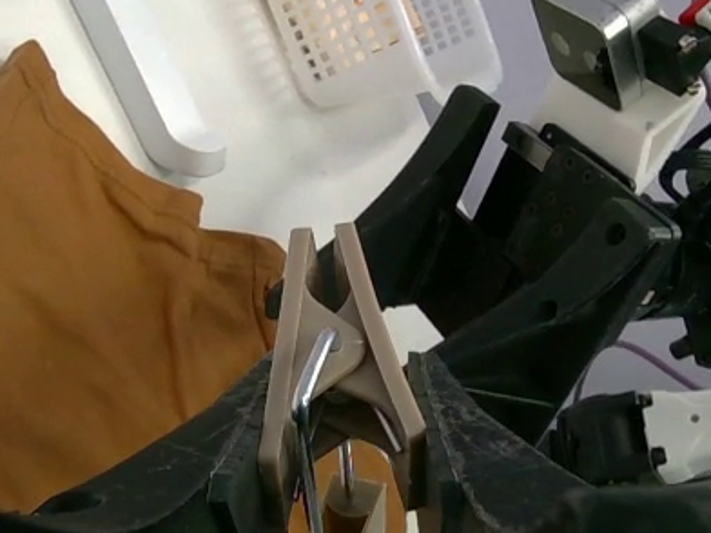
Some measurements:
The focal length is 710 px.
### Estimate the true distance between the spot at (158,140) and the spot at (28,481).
6.8 in

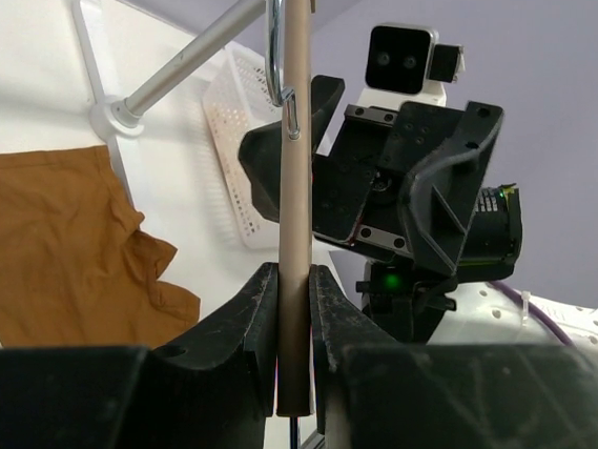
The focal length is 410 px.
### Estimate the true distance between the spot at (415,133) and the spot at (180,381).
9.2 in

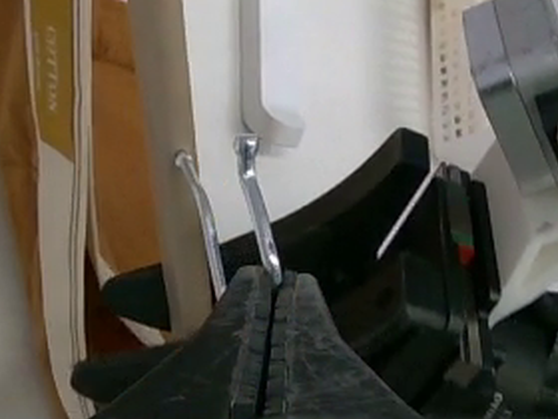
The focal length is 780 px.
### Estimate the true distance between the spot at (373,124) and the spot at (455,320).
14.7 in

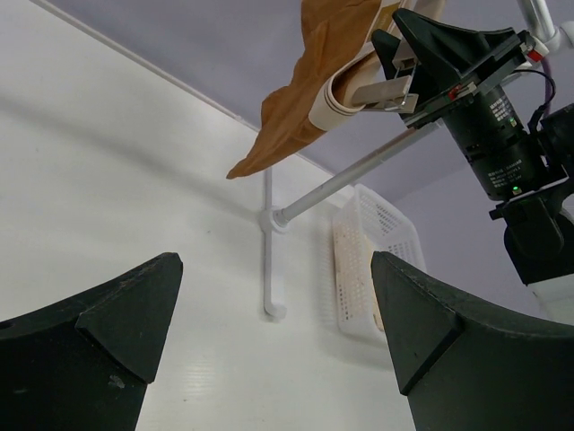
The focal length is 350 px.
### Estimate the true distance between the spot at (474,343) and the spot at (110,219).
18.7 in

